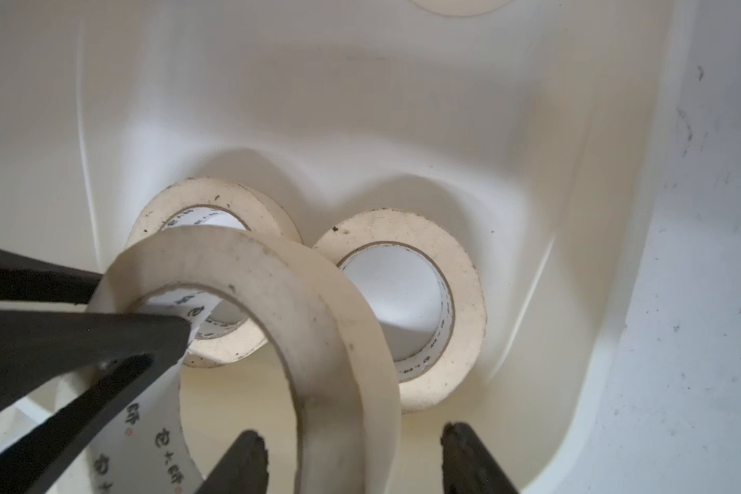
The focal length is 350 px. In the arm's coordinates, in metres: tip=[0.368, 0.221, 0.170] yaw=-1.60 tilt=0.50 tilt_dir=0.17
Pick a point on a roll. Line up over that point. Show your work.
Roll: pixel (432, 371)
Where the gripper would land: (348, 451)
Offset right in the image ≈ 0.038 m
Offset up in the image ≈ -0.013 m (measured parallel to the ground, though from here the point appears above the landing spot)
Image right, in the arm's axes = (cos(yaw), sin(yaw)) = (cos(-1.60), sin(-1.60)) = (-0.029, -1.000)
Image up, in the arm's axes = (-sin(yaw), cos(yaw)) = (1.000, -0.029)
Move = offset right * image right + offset up * image up = 0.038 * (-0.029, -1.000) + (-0.013) * (1.000, -0.029) = (-0.014, -0.038) m
Goal = tip + move = (0.368, 0.221) + (-0.014, -0.038) = (0.354, 0.183) m
Length of the move = sqrt((-0.014)^2 + (-0.038)^2) = 0.040 m
Lined up before the move (within 0.02 m)? 0.040 >= 0.02, so no
